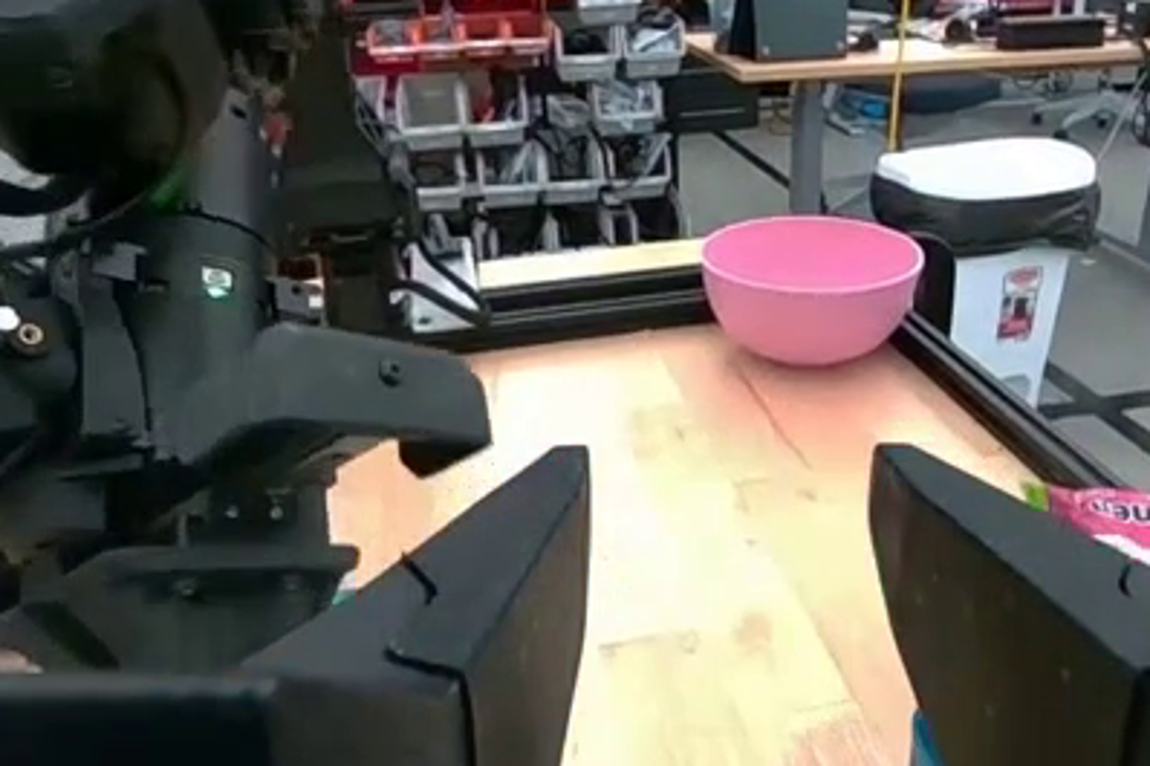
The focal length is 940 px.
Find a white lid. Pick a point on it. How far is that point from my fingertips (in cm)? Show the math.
Where the fingertips would meet: pixel (728, 479), depth ≈ 10.9 cm
White lid: pixel (1001, 169), depth ≈ 192.7 cm
Ahead = object depth - fingertip depth = 192.7 - 10.9 = 181.8 cm
Right of the fingertips ≈ 74.0 cm
Down from the fingertips ≈ -32.8 cm
Distance = sqrt(ahead^2 + right^2 + down^2) = sqrt(181.8^2 + 74.0^2 + (-32.8)^2) = 199.0 cm
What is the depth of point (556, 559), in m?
0.082
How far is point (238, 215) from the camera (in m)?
0.245
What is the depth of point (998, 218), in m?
1.828
